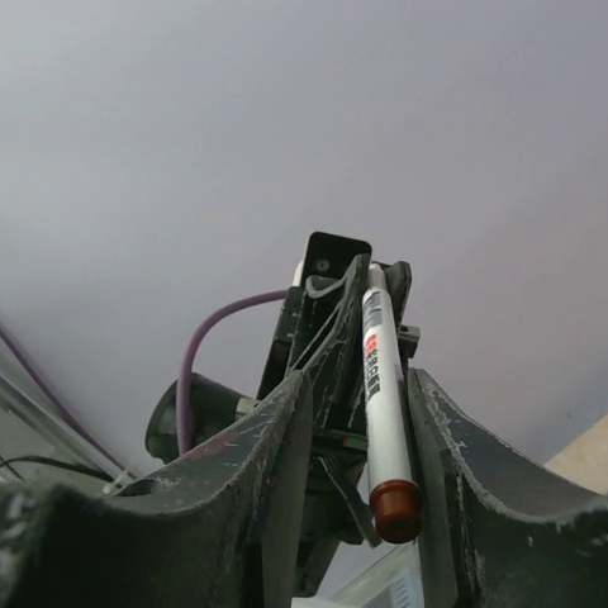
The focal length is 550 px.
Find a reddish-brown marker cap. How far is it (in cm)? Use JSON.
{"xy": [398, 494], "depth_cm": 10.2}
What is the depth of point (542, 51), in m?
0.64
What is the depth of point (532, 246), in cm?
69.8
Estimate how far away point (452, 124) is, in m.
0.65
